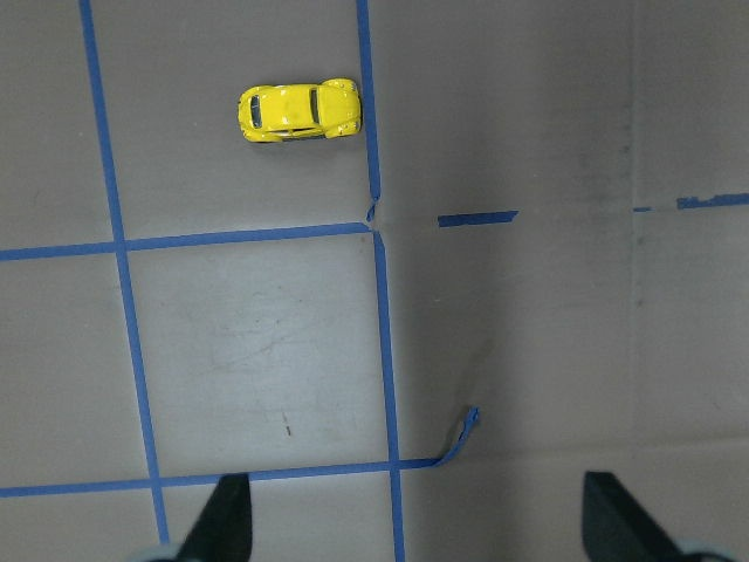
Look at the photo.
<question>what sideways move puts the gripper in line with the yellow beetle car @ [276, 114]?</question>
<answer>Left 9.7 cm.</answer>
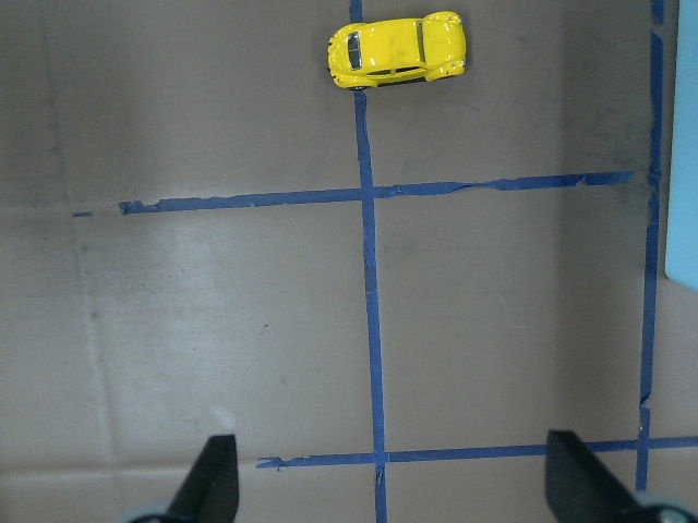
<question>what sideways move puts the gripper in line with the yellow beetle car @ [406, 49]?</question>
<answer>Right 2.7 cm.</answer>
